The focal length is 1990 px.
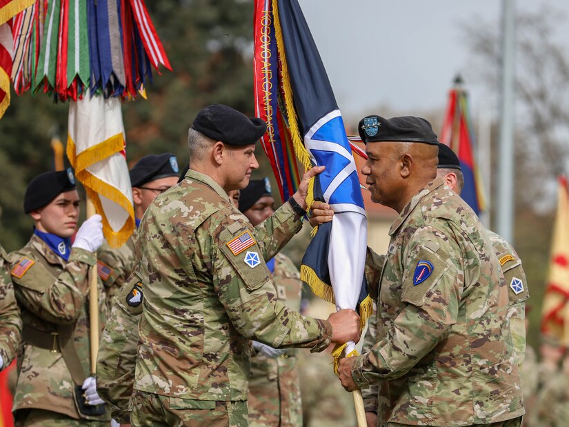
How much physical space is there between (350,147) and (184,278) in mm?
2069

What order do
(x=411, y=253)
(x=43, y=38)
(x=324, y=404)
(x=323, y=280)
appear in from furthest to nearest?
(x=324, y=404), (x=43, y=38), (x=323, y=280), (x=411, y=253)

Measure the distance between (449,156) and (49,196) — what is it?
306 cm

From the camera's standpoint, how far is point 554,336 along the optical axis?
111 feet

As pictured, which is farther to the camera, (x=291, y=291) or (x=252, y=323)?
(x=291, y=291)

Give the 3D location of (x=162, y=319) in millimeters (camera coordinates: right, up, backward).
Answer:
(-625, -544, -10218)

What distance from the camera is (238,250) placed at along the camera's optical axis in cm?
1009

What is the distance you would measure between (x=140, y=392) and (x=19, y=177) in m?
35.1

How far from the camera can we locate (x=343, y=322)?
10959 mm

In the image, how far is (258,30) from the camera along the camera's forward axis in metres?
12.4

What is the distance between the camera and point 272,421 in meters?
14.9

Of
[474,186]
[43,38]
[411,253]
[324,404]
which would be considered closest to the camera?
[411,253]

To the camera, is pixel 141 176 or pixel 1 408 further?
pixel 1 408

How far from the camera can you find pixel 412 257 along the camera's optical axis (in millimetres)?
9908

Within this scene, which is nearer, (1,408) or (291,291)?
(291,291)

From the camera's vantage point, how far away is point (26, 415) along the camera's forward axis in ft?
44.7

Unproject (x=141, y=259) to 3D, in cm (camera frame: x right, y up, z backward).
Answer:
(-76, -24, -1063)

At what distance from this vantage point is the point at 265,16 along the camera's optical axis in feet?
40.6

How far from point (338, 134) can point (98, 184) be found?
135 inches

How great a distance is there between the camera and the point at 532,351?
29.7m

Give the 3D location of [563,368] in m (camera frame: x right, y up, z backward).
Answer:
(4.84, -2.69, -34.58)

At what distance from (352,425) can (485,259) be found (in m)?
25.1

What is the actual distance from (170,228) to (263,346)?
419 cm
